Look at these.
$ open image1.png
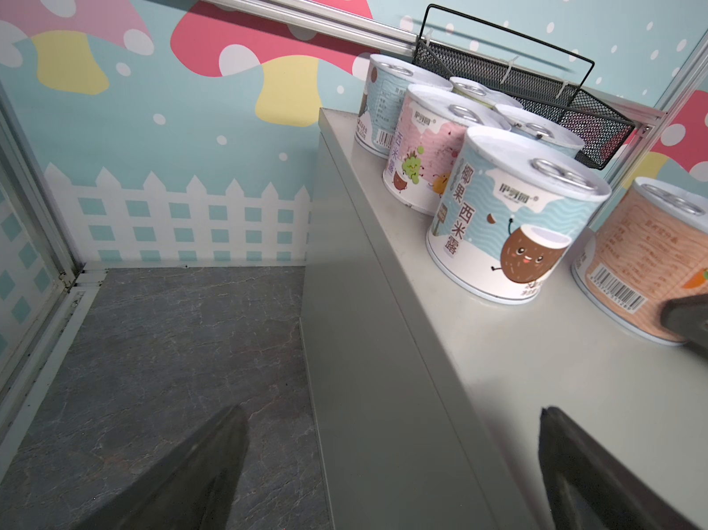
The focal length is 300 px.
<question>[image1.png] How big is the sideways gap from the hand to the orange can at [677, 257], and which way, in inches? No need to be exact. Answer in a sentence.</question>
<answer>With respect to the gripper tips, the lateral displacement of the orange can at [677, 257] is 6 in right.</answer>
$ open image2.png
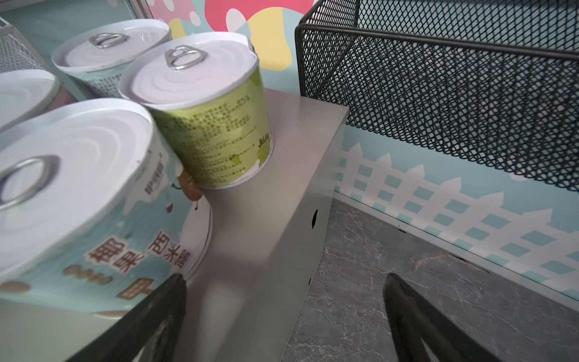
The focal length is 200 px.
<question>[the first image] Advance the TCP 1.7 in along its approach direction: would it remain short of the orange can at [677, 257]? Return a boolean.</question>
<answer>true</answer>
